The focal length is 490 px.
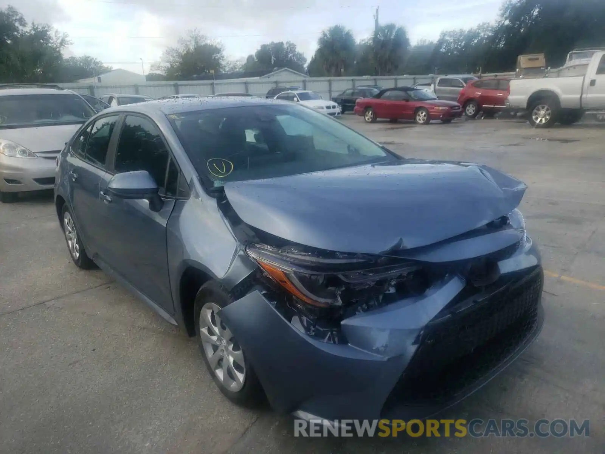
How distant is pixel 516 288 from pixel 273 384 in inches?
50.6

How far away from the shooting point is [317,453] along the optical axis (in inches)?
95.3

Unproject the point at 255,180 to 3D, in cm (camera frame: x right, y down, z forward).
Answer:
(-29, -28, 296)

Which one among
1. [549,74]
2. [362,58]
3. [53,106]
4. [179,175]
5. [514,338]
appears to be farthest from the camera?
[362,58]

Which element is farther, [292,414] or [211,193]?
[211,193]

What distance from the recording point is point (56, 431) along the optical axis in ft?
8.89

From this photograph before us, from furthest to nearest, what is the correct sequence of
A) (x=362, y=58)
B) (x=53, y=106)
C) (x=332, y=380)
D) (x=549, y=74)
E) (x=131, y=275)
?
(x=362, y=58)
(x=549, y=74)
(x=53, y=106)
(x=131, y=275)
(x=332, y=380)

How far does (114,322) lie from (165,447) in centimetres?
163

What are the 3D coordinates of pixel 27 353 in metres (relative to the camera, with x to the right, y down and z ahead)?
(-1.97, 0.91, 3.52)

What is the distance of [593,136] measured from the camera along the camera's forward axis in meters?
13.5

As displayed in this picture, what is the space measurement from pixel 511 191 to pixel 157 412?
2361mm

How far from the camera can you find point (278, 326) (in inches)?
85.2

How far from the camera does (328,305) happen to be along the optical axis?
6.98 ft

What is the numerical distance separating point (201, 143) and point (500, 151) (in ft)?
32.9

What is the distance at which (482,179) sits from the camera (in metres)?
2.72

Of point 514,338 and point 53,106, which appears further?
point 53,106

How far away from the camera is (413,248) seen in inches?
84.2

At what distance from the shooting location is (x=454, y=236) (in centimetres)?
226

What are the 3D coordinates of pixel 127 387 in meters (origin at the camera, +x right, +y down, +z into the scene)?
(-1.09, 1.00, 3.07)

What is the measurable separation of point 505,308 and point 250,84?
35.0 metres

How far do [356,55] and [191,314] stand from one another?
62353 millimetres

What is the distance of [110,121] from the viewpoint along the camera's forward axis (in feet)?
13.5

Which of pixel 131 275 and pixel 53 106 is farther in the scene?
pixel 53 106
